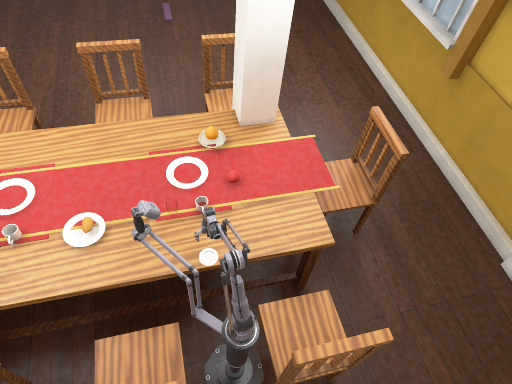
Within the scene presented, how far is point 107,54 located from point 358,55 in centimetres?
299.3

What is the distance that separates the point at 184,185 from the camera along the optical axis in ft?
7.438

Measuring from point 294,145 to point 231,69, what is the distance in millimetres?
2092

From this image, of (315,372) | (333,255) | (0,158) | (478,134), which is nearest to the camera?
(315,372)

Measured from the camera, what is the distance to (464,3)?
10.124 ft

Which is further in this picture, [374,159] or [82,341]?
[374,159]

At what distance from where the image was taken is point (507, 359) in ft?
8.384

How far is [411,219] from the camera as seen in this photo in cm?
320.0

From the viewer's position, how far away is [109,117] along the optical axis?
2.988 meters

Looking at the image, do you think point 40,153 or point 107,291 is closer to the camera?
point 40,153

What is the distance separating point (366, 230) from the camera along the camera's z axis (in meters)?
3.095

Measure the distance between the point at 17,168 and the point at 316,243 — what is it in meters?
1.836

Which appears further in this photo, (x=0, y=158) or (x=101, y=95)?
(x=101, y=95)

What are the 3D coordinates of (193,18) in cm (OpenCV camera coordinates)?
(-81.2, -225.4, 485.3)

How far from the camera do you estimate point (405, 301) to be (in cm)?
274.8

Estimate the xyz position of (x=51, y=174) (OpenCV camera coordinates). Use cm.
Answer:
(-122.8, -10.5, 224.4)

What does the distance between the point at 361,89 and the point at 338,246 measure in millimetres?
2101

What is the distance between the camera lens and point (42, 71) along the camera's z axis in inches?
156.55

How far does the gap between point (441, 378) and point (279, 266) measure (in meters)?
1.287

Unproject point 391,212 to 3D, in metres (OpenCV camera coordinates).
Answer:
(1.171, 0.177, 3.228)

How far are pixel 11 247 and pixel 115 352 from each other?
0.773m

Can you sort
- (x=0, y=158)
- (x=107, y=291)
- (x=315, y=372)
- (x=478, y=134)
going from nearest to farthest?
(x=315, y=372), (x=0, y=158), (x=107, y=291), (x=478, y=134)

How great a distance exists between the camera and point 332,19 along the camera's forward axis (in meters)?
5.126
